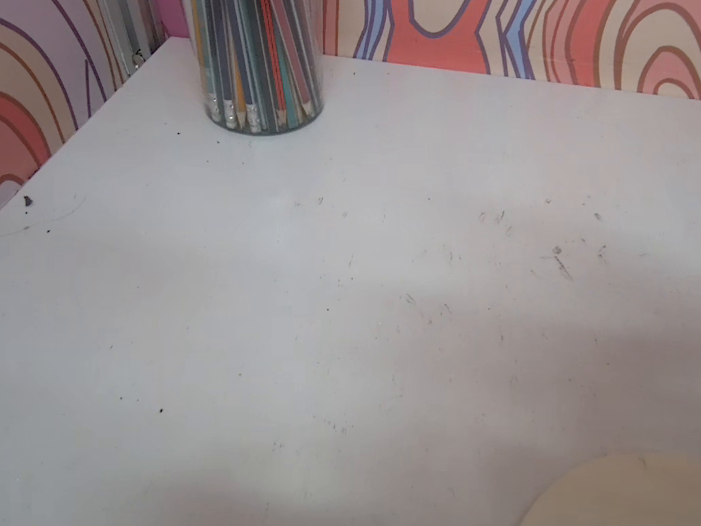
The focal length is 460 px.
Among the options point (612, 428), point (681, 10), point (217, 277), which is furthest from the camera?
point (681, 10)

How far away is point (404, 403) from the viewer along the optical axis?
18.4 centimetres

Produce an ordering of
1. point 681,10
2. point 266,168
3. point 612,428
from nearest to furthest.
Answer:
point 612,428 → point 266,168 → point 681,10

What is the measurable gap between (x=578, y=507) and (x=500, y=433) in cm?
3.5

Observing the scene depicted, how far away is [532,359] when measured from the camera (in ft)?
0.66

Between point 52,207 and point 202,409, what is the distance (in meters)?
0.15

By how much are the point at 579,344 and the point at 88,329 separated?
0.22m

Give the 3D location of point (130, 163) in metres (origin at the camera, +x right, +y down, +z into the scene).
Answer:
(-0.134, -0.055, 0.289)

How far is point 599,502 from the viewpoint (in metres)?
0.16

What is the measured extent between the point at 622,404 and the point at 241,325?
6.64 inches

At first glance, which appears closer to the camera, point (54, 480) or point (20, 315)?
point (54, 480)

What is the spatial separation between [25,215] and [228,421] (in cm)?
16.7

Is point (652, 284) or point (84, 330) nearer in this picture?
point (84, 330)

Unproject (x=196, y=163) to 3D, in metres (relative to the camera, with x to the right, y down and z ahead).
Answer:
(-0.095, -0.056, 0.292)

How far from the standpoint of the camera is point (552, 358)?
0.20 metres

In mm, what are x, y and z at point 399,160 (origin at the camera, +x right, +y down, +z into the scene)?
(32, -61, 304)

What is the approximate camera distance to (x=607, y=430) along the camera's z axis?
178 millimetres

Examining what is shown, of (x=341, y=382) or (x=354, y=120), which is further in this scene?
(x=354, y=120)

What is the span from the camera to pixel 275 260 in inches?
9.34

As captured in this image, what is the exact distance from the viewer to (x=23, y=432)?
17.0 cm

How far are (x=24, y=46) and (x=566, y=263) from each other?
0.38 meters

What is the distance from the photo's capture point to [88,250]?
237 millimetres

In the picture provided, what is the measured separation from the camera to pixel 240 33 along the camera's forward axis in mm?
277
